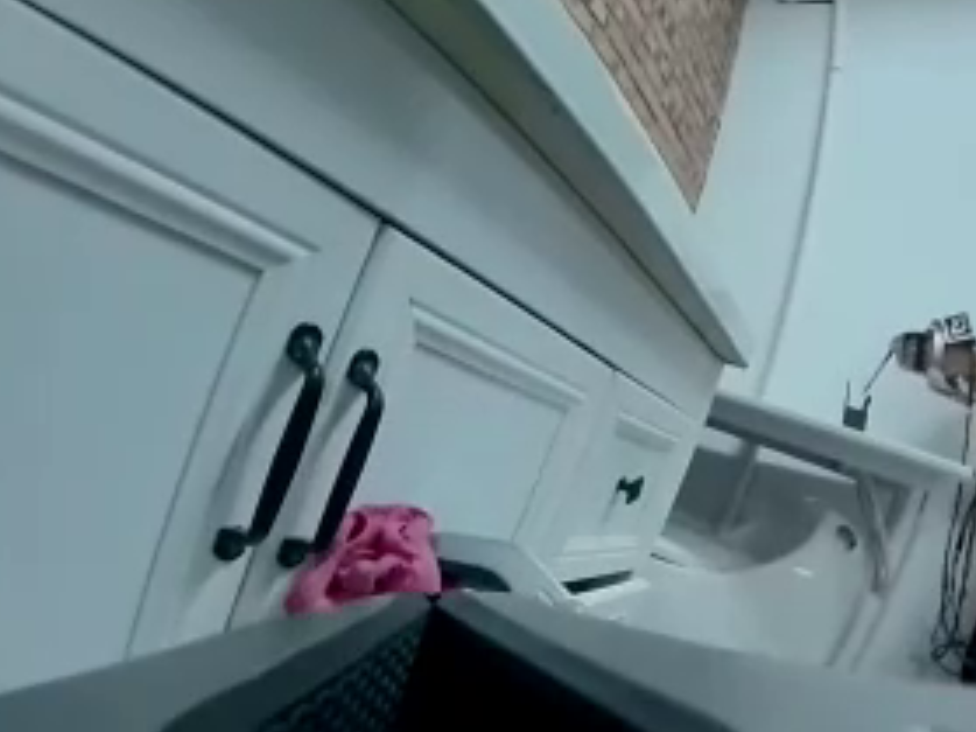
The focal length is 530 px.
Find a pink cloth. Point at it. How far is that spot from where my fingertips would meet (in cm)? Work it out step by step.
Where the fingertips would meet: at (448, 560), depth: about 11.0 cm
Pink cloth: at (379, 558), depth: about 26.8 cm
Forward = object depth - fingertip depth = 26.8 - 11.0 = 15.8 cm
Right of the fingertips: about -2.5 cm
Down from the fingertips: about 7.6 cm
Straight-line distance = sqrt(forward^2 + right^2 + down^2) = sqrt(15.8^2 + (-2.5)^2 + 7.6^2) = 17.7 cm
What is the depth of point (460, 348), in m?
0.319
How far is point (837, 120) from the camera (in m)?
1.463
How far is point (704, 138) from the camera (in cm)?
164.9
